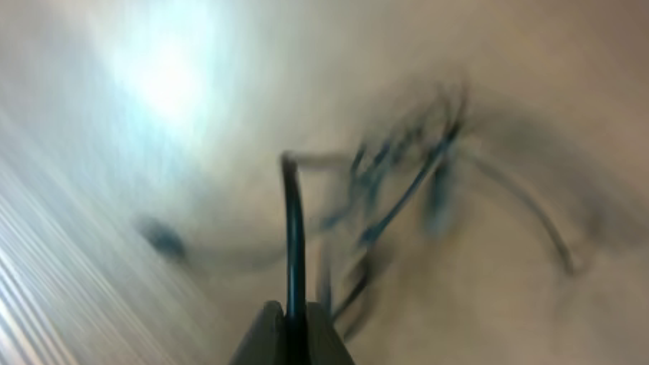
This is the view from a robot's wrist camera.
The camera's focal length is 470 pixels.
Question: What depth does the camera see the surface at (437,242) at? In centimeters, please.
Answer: Depth: 27.6 cm.

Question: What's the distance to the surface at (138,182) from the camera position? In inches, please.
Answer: Depth: 10.6 in.

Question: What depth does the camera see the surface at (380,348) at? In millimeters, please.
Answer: Maybe 261 mm.

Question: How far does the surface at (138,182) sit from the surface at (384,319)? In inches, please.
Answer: It's about 6.4 in.

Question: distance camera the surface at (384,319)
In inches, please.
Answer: Somewhere near 10.4 in.

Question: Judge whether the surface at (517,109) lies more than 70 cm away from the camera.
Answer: No.

